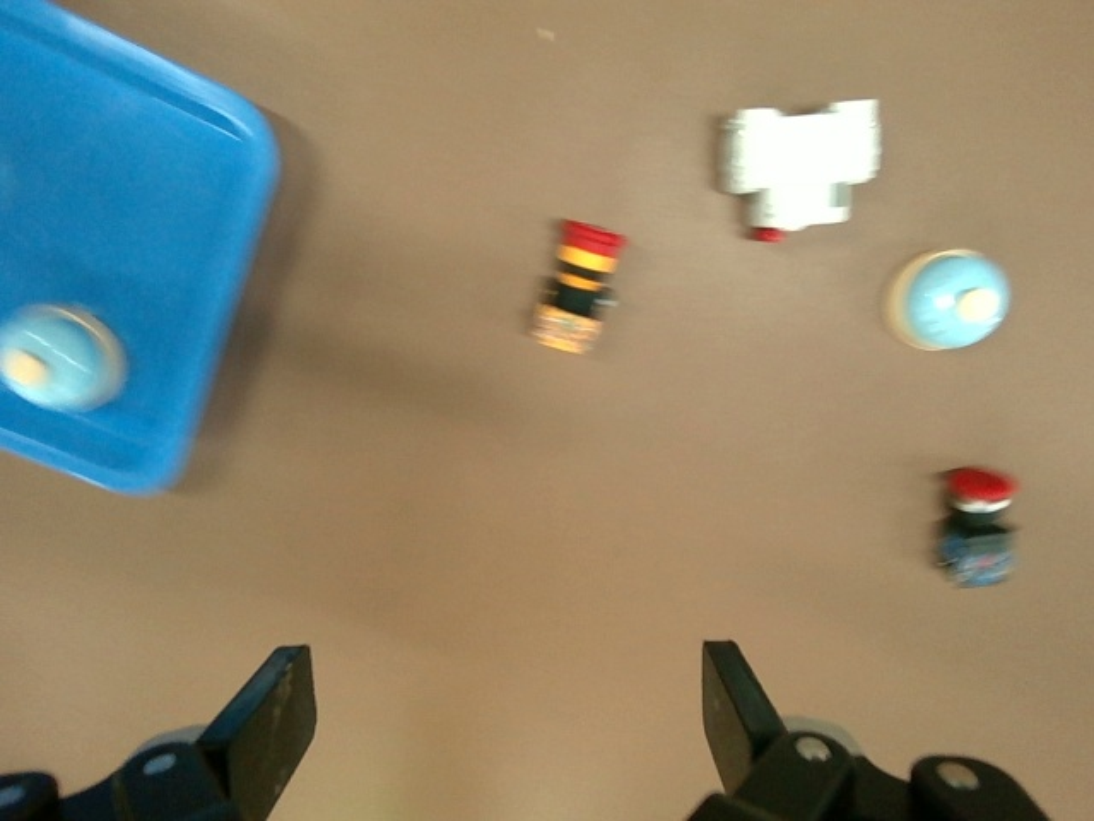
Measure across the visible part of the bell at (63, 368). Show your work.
Real span ≈ 6.6 cm
Edges: (63, 307), (63, 413)
Span in the image = 413 − 307 = 106 px
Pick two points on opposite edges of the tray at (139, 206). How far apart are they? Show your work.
Real span ≈ 26.5 cm
Edges: (139, 47), (139, 493)
Span in the image = 493 − 47 = 446 px
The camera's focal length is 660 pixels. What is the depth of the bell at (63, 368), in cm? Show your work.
Depth = focal length × real span / span in the image = 660 × 6.6 / 106 = 41.1 cm
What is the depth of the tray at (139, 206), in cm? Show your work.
Depth = focal length × real span / span in the image = 660 × 26.5 / 446 = 39.2 cm
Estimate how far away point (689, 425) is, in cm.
45.4
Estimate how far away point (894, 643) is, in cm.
50.4
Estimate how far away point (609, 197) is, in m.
0.412
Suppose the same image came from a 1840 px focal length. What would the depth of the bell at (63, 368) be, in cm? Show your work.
Depth = focal length × real span / span in the image = 1840 × 6.6 / 106 = 114.6 cm
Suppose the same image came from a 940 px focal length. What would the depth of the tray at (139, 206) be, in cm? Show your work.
Depth = focal length × real span / span in the image = 940 × 26.5 / 446 = 55.9 cm
